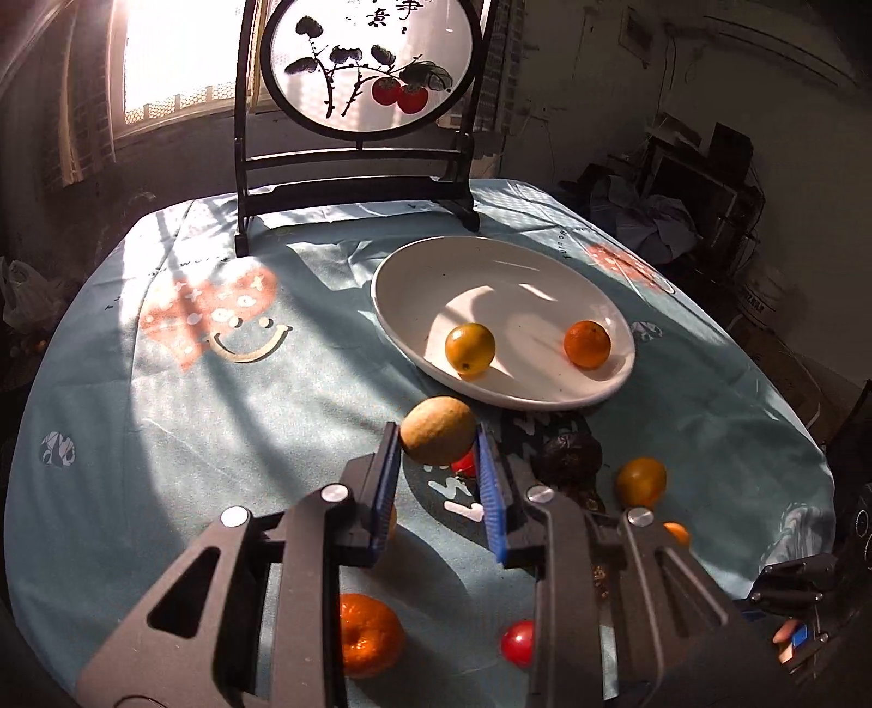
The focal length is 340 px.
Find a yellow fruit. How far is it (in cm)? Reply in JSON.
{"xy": [470, 349], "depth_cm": 24.0}
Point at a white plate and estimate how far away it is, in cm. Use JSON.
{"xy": [414, 262], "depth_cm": 35.3}
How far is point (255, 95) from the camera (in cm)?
66.6
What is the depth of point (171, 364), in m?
0.218
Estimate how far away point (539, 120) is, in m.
1.091
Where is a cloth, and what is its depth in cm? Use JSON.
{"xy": [163, 409], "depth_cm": 18.8}
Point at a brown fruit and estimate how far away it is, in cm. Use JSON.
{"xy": [438, 431], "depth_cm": 11.2}
